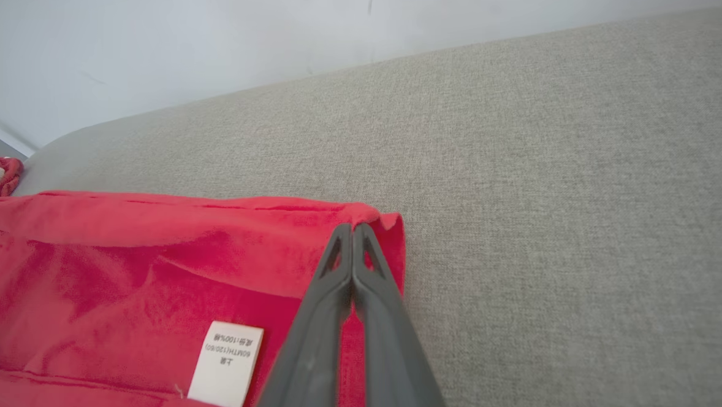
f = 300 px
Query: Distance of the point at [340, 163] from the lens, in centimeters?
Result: 19.5 cm.
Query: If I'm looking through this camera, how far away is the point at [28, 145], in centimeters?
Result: 80.4 cm.
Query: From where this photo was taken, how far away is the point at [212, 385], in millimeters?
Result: 125 mm.
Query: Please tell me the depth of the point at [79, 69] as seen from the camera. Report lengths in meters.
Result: 0.542 m.
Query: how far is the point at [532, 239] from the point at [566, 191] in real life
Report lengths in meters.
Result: 0.031 m.
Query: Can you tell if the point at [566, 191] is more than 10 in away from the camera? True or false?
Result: False.
